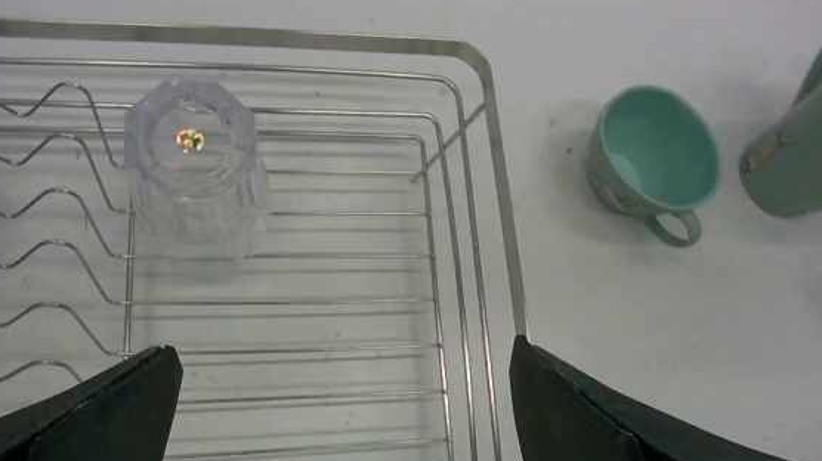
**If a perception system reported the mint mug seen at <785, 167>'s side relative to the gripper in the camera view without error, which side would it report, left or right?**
Right.

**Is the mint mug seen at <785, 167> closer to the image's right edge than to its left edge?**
Yes.

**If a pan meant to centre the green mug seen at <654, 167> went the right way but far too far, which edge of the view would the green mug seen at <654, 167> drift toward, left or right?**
Left.

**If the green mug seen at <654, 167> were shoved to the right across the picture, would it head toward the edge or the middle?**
The edge.

